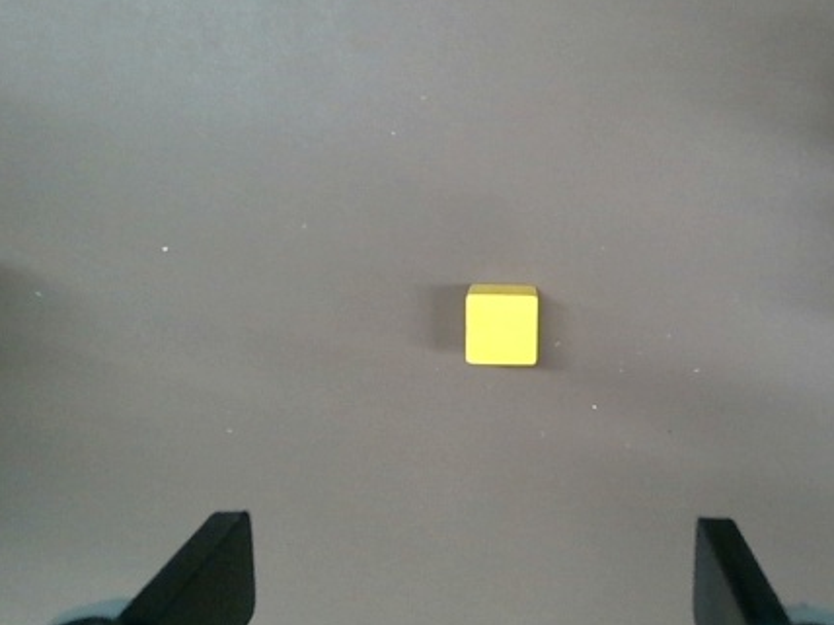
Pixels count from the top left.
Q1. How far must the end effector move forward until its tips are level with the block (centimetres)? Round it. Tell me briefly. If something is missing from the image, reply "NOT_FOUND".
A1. Around 36 cm forward.

